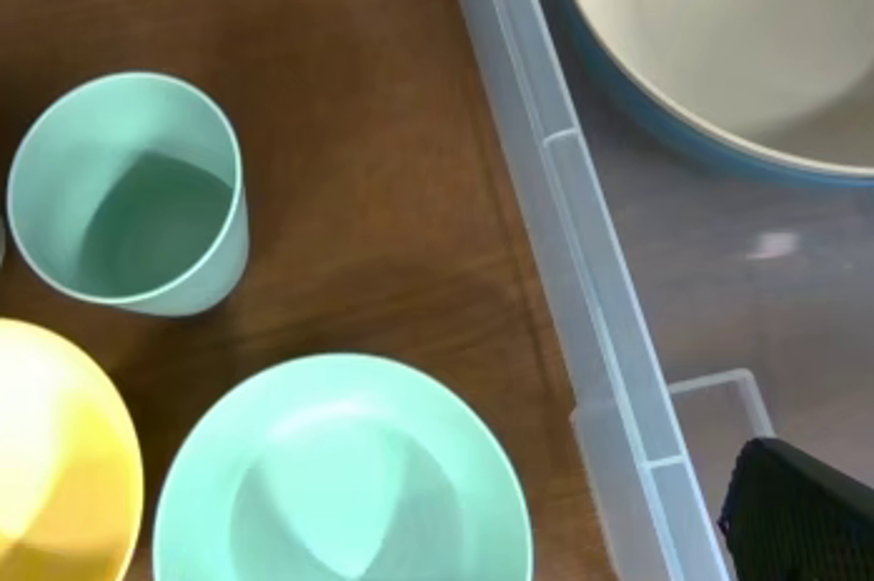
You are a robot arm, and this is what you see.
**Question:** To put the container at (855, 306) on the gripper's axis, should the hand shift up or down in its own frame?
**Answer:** down

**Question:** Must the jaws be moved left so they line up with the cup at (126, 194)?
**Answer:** yes

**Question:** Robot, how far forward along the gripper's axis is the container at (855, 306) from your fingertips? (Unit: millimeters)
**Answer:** 199 millimeters

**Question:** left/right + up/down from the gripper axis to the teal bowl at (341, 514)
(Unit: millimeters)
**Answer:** 2 millimeters to the left, 166 millimeters down

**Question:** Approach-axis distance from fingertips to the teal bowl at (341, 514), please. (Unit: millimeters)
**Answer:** 149 millimeters

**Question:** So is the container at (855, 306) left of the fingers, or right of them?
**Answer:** right

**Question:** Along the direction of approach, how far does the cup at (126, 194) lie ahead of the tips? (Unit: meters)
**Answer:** 0.226 meters

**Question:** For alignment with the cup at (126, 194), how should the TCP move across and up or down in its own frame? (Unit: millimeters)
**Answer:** 89 millimeters to the left, 71 millimeters down

